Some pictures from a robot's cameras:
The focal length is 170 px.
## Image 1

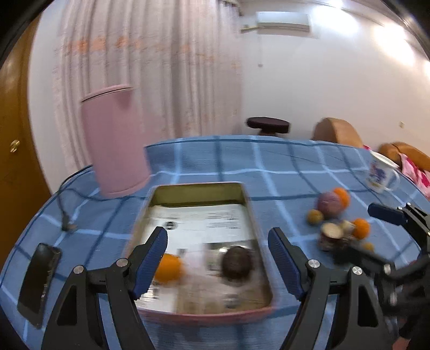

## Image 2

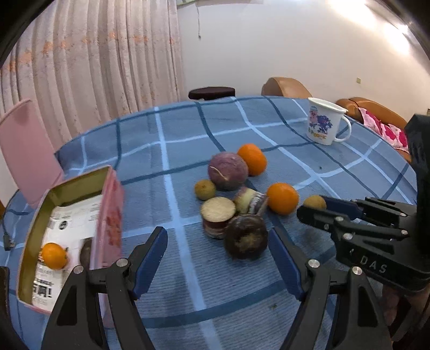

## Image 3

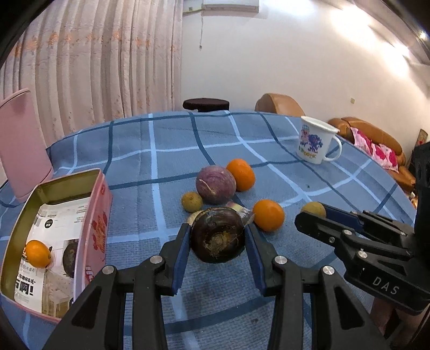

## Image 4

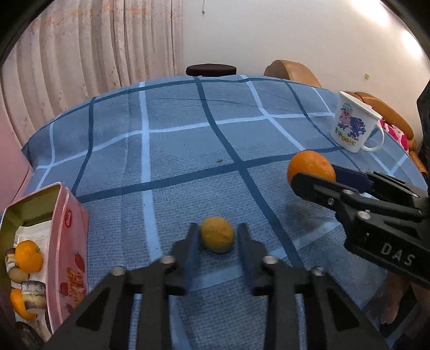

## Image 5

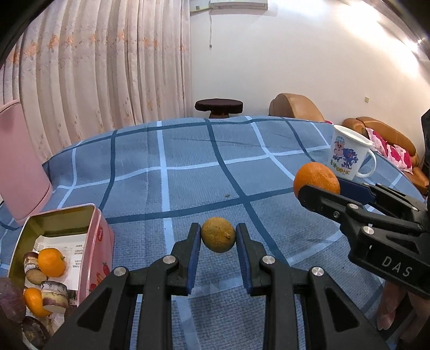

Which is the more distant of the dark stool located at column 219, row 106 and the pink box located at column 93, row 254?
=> the dark stool
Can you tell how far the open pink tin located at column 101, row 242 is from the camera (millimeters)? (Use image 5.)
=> 129 mm
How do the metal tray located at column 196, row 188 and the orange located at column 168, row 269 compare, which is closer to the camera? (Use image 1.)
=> the orange
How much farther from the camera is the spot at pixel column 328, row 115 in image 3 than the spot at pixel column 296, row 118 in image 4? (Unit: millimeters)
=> 1832 mm
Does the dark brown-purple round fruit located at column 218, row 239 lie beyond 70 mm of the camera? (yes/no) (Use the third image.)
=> yes
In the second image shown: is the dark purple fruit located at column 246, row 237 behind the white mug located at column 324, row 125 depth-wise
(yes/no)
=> no
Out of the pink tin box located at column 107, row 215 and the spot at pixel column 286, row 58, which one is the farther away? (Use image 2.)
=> the spot at pixel column 286, row 58
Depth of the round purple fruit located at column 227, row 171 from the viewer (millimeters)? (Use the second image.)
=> 187 mm
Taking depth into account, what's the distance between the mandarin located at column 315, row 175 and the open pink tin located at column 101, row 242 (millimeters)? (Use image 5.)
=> 208 mm
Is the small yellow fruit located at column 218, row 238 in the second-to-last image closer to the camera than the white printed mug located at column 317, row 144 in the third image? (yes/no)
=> yes
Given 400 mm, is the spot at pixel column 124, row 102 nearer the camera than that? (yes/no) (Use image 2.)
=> no
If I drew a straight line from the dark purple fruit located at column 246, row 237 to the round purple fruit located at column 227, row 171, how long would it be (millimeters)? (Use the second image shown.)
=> 81 mm
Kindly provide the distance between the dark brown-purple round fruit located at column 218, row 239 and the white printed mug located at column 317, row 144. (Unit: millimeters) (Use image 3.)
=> 335 mm
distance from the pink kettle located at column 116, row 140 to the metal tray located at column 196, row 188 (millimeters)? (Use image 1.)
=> 184 mm
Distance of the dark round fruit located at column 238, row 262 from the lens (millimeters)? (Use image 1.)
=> 165 mm
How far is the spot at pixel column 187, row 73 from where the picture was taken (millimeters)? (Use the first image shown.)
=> 1161 mm
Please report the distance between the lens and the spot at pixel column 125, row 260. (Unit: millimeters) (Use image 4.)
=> 110 mm
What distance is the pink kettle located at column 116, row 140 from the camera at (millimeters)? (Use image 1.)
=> 266 mm
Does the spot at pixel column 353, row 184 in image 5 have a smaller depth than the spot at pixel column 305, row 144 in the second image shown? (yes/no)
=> yes
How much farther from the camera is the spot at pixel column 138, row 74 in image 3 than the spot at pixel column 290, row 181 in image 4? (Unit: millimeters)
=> 1109 mm
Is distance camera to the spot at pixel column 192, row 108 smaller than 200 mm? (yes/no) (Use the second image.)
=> no
